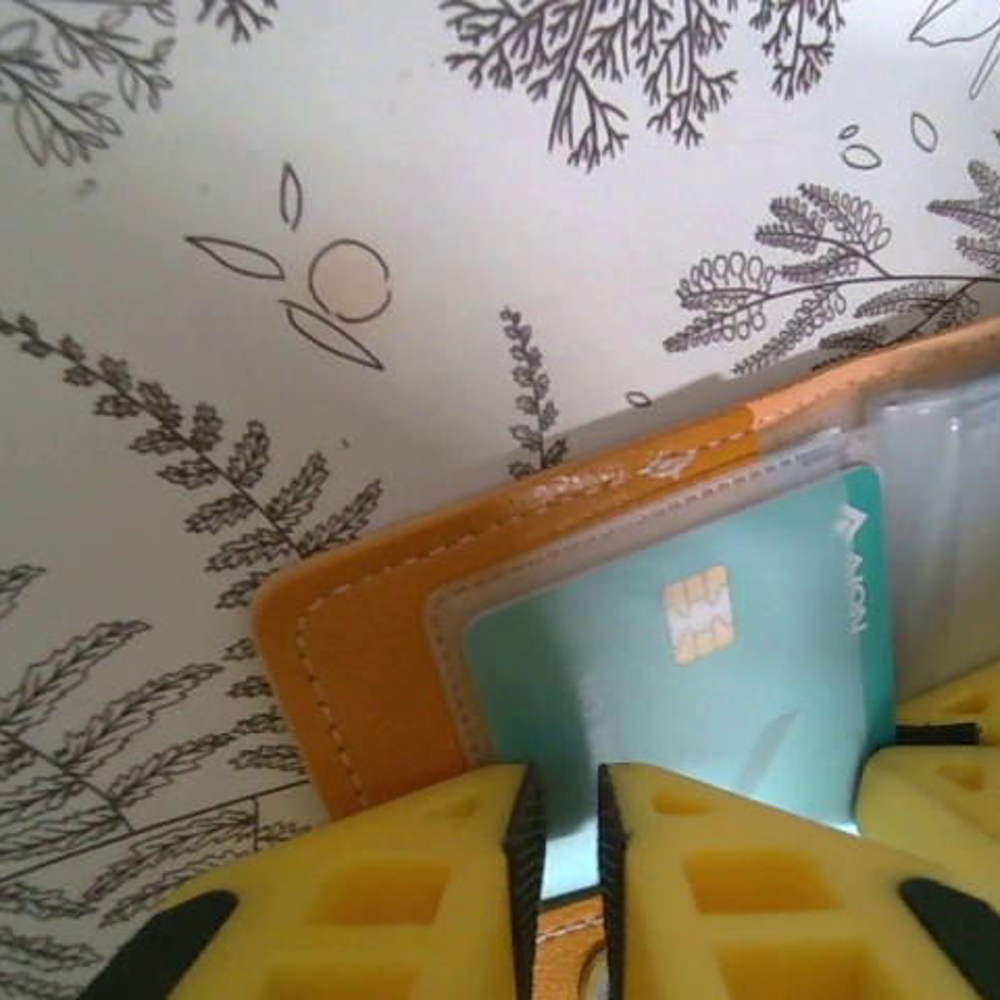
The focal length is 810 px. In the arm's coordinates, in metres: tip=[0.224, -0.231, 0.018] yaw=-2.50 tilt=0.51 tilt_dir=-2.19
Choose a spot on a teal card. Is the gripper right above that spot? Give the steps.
Teal card: pixel (719, 655)
Spot straight below the gripper: (565, 795)
Error right in the picture ≈ 0.020 m
Error up in the picture ≈ 0.014 m
Picture right, in the arm's axes = (cos(yaw), sin(yaw)) = (cos(-2.50), sin(-2.50)) = (-0.801, -0.598)
Picture up, in the arm's axes = (-sin(yaw), cos(yaw)) = (0.598, -0.801)
Move = error right · picture right + error up · picture up = 0.020 · (-0.801, -0.598) + 0.014 · (0.598, -0.801) = (-0.008, -0.023) m
Goal = tip + move = (0.224, -0.231) + (-0.008, -0.023) = (0.216, -0.254) m
Distance to move = √((-0.008)² + (-0.023)²) = 0.024 m
Lined up (within 0.02 m)? 0.024 ≥ 0.02, so no
